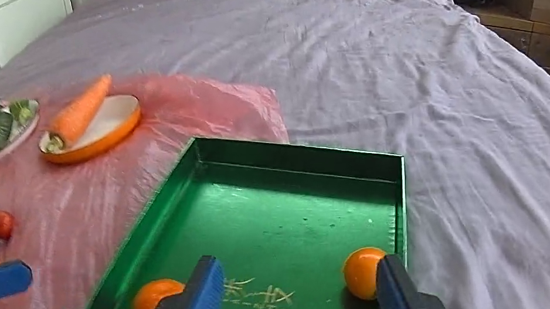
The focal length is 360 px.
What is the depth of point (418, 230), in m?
0.303
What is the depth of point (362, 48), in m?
0.643
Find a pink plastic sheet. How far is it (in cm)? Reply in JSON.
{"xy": [73, 214], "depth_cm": 32.8}
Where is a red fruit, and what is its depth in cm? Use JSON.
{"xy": [4, 221], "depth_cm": 30.9}
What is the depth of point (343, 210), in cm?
33.1
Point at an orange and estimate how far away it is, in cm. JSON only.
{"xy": [360, 269], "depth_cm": 24.7}
